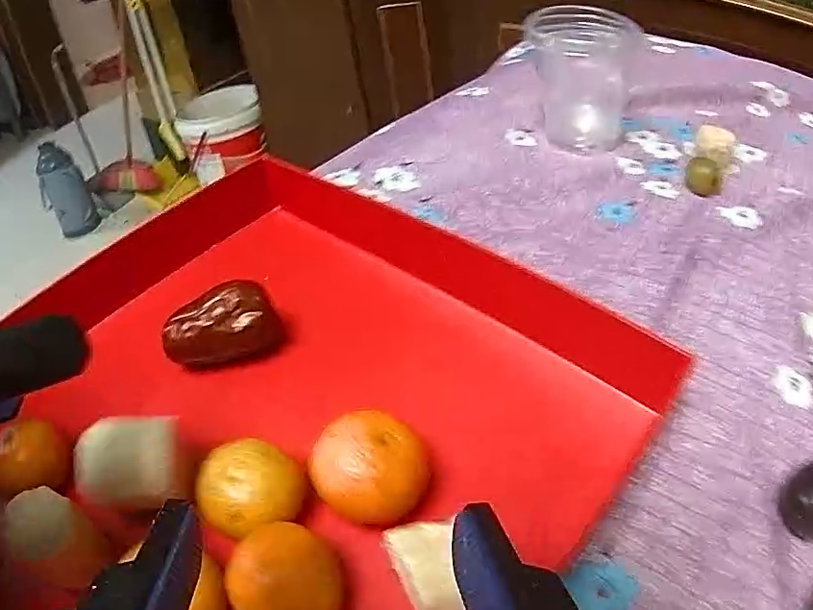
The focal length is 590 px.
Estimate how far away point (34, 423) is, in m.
0.207
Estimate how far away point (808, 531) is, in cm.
14.2
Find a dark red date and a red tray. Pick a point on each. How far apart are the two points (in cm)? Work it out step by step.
Dark red date: at (223, 323), depth ≈ 23.0 cm
Red tray: at (603, 361), depth ≈ 20.6 cm
Difference across the image ≈ 14.6 cm
Depth difference = 23.0 − 20.6 = 2.4 cm
Total distance = √(difference across the image² + depth difference²) = √(14.6² + 2.4²) = 14.8 cm
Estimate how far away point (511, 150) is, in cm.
35.3
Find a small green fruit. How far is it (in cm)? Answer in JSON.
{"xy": [705, 176], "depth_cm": 28.3}
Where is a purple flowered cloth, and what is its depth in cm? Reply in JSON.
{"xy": [718, 275], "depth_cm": 24.3}
